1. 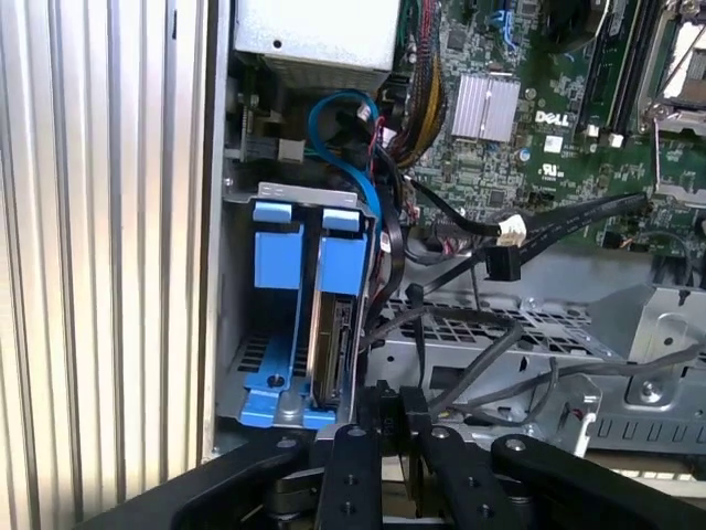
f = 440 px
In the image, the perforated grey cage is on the right.
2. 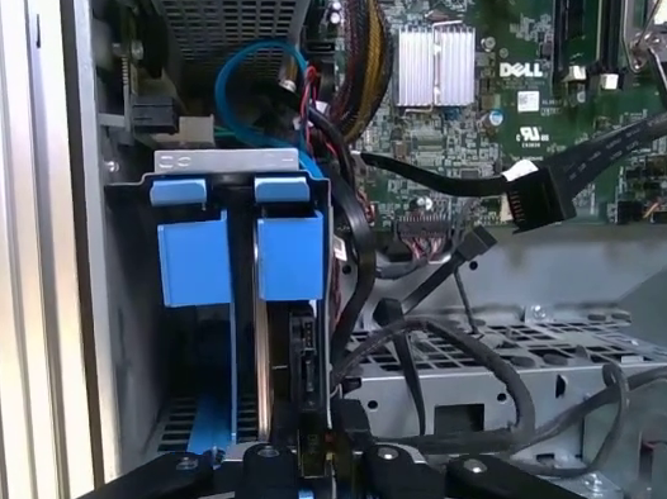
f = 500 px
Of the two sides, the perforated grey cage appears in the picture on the left.
